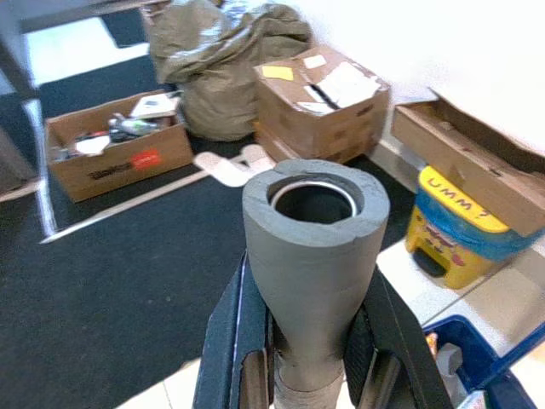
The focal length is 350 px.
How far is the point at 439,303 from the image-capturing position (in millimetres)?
869

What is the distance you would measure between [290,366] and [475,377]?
834 mm

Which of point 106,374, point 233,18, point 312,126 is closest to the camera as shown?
point 106,374

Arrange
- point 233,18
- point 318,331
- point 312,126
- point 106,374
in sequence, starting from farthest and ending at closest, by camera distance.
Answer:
point 233,18 > point 312,126 > point 106,374 > point 318,331

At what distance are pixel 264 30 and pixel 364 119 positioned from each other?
450 mm

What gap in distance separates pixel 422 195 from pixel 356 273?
2.754 ft

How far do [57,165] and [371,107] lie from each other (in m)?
0.98

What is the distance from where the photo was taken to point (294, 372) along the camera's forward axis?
86 millimetres

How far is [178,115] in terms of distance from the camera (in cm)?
129.3

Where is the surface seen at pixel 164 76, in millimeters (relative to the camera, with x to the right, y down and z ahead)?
(-363, -417, 1157)

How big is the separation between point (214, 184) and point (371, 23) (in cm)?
70.2

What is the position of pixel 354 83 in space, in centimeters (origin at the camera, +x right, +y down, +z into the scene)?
(25.7, -36.6, 108.4)

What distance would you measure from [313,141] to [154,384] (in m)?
0.74

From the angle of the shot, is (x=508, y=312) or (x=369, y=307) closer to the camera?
(x=369, y=307)

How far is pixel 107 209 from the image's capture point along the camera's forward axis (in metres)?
1.16

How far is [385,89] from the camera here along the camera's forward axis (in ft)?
3.36

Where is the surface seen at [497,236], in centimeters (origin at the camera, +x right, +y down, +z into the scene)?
(46.8, 7.5, 71.6)

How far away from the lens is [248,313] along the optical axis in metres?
0.07

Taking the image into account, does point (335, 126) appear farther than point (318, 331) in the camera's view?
Yes

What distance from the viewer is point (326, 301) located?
0.07 metres

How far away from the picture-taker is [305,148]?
106.1 centimetres

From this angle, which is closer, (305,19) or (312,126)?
(312,126)

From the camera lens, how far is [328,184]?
7.4 centimetres
